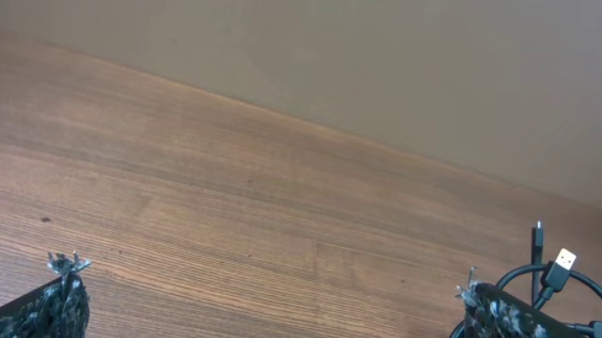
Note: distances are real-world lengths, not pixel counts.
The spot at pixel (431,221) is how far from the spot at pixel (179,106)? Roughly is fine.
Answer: Estimated: 0.36 m.
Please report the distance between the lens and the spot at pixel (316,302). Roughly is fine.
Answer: I'd estimate 0.33 m.
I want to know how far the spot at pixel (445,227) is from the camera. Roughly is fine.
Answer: Somewhere near 0.50 m.
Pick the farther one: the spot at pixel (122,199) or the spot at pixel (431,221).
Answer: The more distant is the spot at pixel (431,221).
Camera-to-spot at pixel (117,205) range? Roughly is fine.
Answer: It's 0.34 m away.
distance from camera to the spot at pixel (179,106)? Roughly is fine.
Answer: Roughly 0.53 m from the viewpoint.
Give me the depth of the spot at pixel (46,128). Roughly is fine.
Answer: The depth is 0.40 m.
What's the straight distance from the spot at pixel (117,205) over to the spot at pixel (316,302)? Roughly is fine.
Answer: About 0.19 m, straight-line.
